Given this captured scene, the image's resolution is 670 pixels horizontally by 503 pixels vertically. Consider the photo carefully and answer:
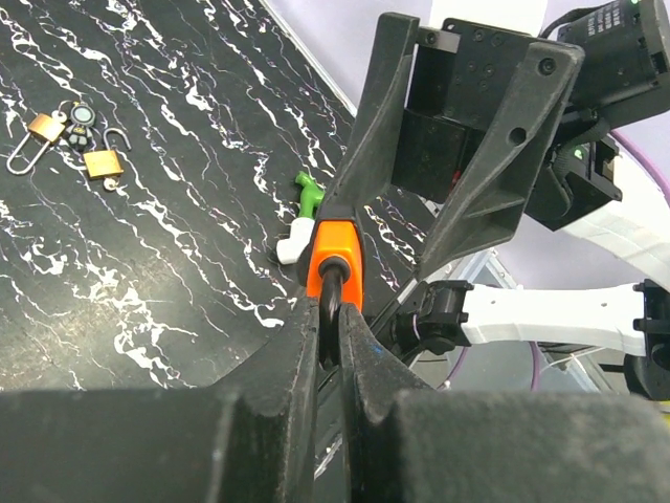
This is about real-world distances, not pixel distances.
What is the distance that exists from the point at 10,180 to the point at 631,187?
609mm

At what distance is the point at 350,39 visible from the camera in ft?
2.585

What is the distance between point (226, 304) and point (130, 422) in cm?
56.1

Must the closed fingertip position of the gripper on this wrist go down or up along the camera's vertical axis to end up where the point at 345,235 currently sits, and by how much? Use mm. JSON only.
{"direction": "up", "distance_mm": 25}

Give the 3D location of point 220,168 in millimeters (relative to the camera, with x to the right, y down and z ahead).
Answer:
(-161, -117, 637)

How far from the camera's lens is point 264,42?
0.759 meters

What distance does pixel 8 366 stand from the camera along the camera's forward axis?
441 millimetres

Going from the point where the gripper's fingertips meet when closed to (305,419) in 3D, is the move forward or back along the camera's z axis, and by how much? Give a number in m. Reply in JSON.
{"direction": "back", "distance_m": 0.078}

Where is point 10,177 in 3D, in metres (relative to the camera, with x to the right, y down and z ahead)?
(-0.360, -0.082, 0.498)

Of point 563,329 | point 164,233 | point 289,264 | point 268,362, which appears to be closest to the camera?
point 268,362

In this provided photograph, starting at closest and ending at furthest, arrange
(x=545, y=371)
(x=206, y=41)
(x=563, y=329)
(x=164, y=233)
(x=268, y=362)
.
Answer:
(x=268, y=362) < (x=563, y=329) < (x=164, y=233) < (x=206, y=41) < (x=545, y=371)

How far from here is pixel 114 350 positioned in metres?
0.494

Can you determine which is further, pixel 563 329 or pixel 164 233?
pixel 164 233

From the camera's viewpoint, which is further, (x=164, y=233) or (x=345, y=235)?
(x=164, y=233)

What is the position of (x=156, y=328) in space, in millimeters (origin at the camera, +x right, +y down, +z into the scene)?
(-207, 89, 524)

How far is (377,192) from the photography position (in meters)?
0.281

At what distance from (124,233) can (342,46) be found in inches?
20.03

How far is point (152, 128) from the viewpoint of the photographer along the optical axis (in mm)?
604

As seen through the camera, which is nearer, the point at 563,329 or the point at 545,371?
the point at 563,329

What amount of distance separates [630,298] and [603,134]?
26.5 cm

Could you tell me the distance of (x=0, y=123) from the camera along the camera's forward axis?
0.510m

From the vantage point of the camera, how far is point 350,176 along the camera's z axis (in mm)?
242

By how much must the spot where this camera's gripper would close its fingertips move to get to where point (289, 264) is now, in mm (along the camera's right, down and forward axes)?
(-62, -1, 495)

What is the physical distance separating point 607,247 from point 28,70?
0.661m

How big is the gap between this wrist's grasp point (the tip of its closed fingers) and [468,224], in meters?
0.110

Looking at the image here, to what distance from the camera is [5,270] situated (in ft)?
1.528

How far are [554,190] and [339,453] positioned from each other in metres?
0.431
